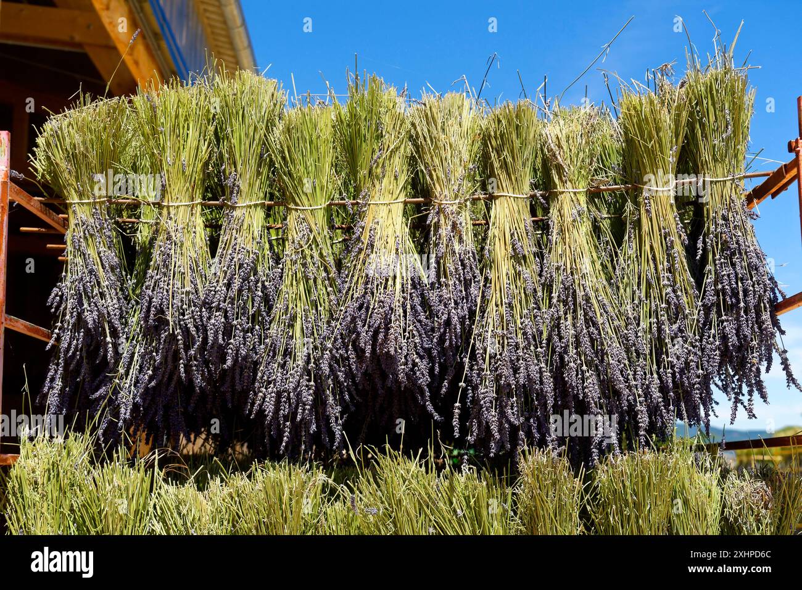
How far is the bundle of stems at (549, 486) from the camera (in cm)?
185.1
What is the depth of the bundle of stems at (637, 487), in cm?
183.2
